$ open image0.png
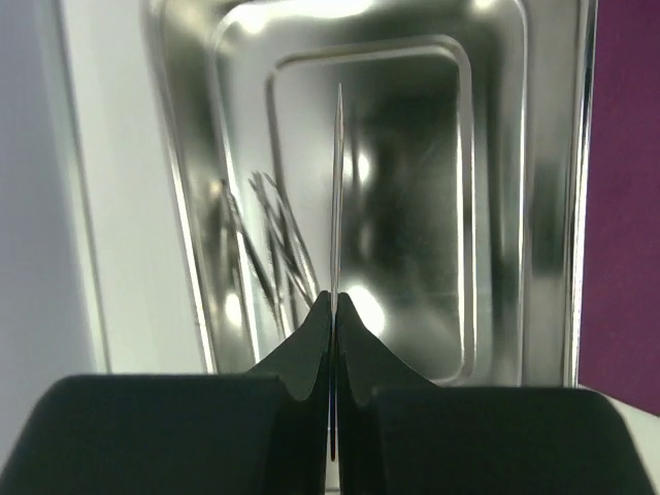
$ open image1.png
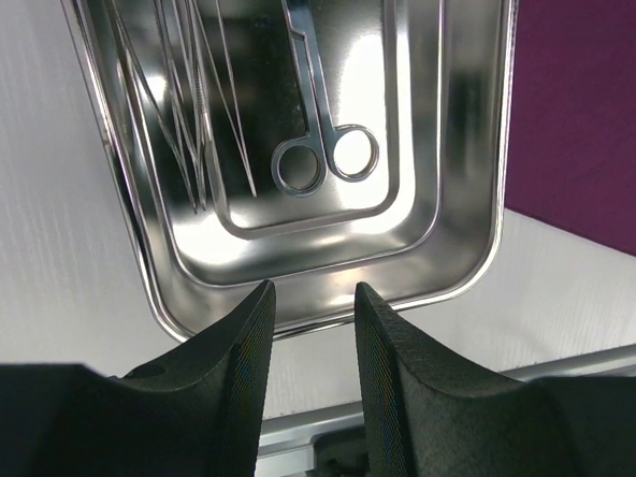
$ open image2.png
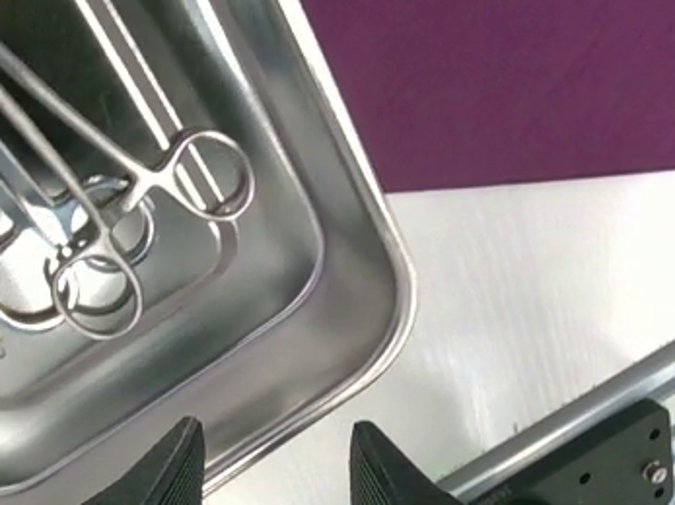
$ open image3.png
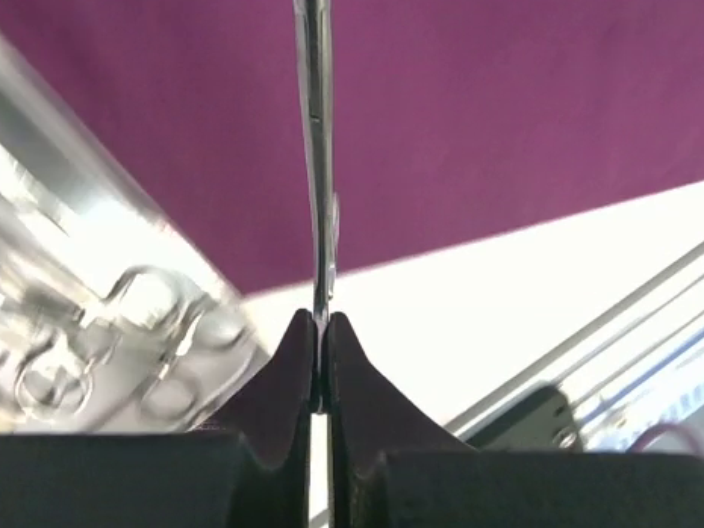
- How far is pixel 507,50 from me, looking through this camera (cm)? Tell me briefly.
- 24.8 cm.
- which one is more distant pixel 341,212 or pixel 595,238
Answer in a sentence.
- I think pixel 595,238.
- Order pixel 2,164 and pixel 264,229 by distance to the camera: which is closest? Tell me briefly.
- Pixel 2,164, it seems.
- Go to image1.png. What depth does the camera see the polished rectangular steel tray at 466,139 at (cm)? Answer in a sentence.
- I'd estimate 20.0 cm.
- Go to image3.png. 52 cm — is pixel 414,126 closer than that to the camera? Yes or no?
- yes
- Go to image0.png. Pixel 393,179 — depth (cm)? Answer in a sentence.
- I'd say 19.6 cm.
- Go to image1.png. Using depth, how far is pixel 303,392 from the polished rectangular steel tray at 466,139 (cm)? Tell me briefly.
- Straight line: 17.3 cm.
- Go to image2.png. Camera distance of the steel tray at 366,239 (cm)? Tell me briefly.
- About 21.6 cm.
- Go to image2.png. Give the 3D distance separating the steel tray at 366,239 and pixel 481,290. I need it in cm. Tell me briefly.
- approx 8.6 cm
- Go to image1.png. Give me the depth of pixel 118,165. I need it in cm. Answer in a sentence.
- That's 14.3 cm.
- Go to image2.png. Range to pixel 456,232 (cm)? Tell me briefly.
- Somewhere near 27.2 cm.
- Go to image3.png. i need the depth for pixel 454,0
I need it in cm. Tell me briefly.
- Approximately 22.9 cm.
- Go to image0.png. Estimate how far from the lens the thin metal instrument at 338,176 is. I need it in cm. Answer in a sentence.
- That's 19.6 cm.
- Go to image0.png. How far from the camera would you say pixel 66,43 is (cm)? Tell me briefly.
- 20.0 cm or so.
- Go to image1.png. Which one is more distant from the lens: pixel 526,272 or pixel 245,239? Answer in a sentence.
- That's pixel 526,272.
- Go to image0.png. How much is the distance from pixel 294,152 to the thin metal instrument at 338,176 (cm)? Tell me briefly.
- Roughly 2.5 cm in a straight line.
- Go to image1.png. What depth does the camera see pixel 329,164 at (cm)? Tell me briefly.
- Close to 20.8 cm.
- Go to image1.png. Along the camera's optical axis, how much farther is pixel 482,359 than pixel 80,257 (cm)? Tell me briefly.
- By about 9.3 cm.
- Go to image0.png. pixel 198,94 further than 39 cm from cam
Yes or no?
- no
